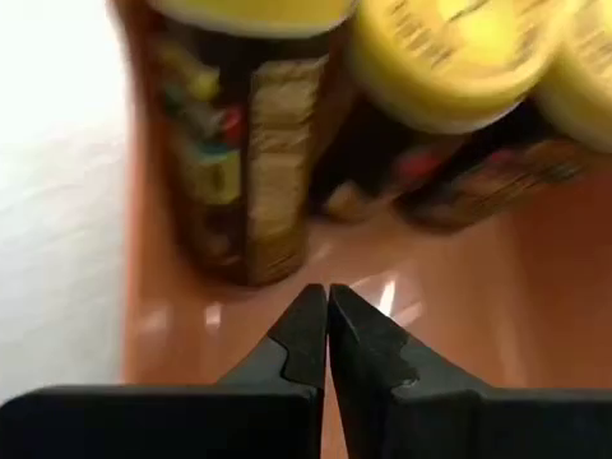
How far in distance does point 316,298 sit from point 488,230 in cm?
14.9

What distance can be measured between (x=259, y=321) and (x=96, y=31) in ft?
0.543

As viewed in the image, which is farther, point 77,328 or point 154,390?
point 77,328

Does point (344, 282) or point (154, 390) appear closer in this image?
point (154, 390)

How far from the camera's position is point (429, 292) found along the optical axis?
0.659ft

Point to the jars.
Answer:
[268, 214]

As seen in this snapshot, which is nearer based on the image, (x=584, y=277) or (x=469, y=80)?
(x=469, y=80)

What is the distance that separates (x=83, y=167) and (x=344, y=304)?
0.497ft

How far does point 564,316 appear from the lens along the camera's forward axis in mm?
182

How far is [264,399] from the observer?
0.034 m

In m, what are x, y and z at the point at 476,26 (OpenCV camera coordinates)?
(0.042, -0.050, 0.102)

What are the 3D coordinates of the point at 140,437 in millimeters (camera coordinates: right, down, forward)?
(-14, 18, 34)

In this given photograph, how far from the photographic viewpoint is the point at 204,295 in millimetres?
173

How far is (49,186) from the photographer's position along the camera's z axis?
0.178 metres

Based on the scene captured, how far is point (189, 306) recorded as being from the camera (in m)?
0.161

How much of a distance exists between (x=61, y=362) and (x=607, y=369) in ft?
0.715

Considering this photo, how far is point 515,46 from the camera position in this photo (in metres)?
0.103

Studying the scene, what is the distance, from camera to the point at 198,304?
0.555 feet
